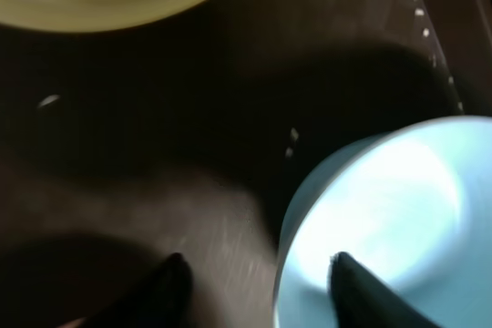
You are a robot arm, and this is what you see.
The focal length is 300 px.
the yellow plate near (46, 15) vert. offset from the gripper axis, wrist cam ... 2.9 inches up
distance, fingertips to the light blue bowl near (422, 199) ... 3.7 inches
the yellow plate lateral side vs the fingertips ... left
